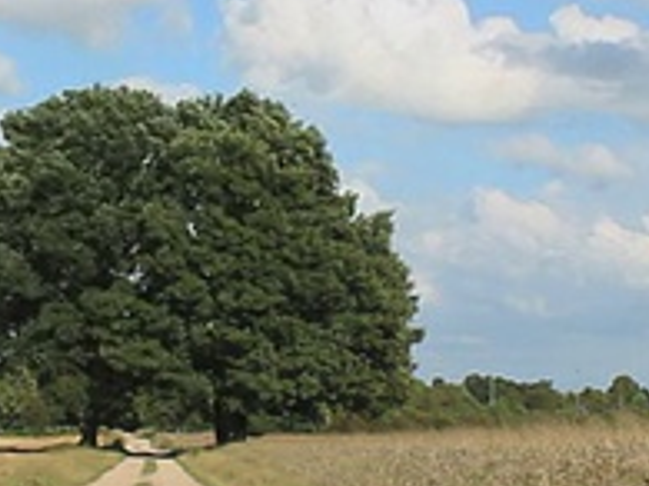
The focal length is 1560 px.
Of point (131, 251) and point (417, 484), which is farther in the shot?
point (131, 251)

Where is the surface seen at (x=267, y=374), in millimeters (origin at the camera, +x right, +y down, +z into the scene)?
(-2552, 5782, 69030)

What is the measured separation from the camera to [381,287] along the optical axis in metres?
72.7

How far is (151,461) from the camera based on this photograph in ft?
244

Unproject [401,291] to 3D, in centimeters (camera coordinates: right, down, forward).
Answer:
(355, 230, 7572)

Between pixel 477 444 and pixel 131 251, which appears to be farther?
pixel 131 251

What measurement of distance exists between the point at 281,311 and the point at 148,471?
39.2 ft

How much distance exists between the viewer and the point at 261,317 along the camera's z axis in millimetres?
69317

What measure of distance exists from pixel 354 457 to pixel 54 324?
30.7 meters

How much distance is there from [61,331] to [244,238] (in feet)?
29.9

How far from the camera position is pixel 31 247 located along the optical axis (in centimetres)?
6909

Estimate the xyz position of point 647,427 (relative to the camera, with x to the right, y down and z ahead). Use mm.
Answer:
(5123, 2957, 26124)

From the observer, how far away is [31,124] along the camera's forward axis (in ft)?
233

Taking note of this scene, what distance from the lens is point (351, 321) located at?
71802 mm

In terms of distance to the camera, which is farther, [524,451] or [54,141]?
[54,141]

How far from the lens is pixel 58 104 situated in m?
71.9

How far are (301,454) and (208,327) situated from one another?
21.2 metres

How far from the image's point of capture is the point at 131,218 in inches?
2777

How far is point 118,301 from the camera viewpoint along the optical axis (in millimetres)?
68093

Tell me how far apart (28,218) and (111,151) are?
18.0 feet

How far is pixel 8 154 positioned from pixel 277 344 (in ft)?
49.4
